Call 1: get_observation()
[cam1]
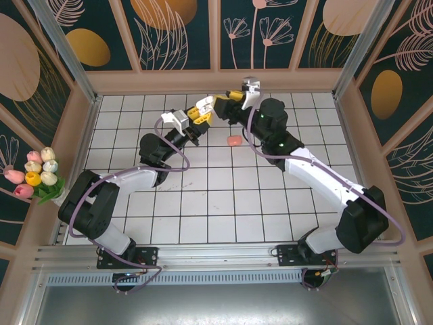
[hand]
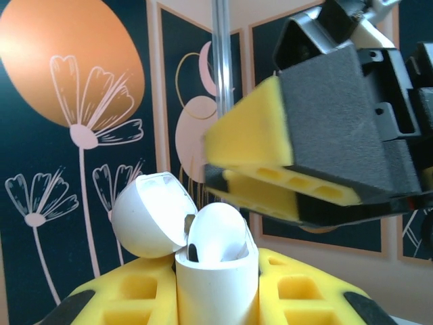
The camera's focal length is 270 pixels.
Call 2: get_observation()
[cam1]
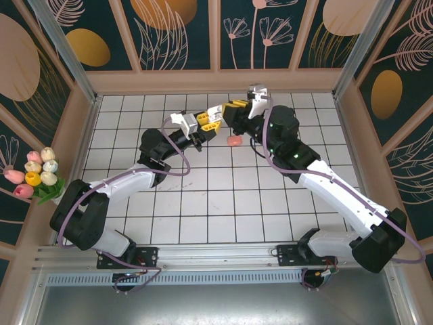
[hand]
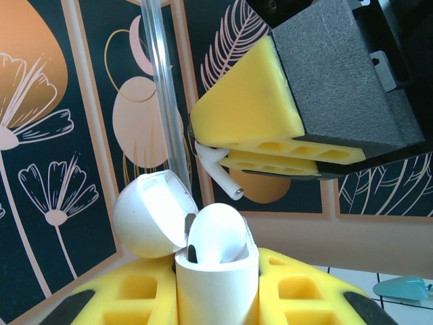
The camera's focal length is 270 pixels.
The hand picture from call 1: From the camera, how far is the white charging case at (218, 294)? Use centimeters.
6.0
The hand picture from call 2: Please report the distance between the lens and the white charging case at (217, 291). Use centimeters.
5.8
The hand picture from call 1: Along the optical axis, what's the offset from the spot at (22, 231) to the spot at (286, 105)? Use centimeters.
-31.7
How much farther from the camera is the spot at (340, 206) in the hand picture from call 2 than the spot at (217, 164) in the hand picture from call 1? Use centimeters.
54.8
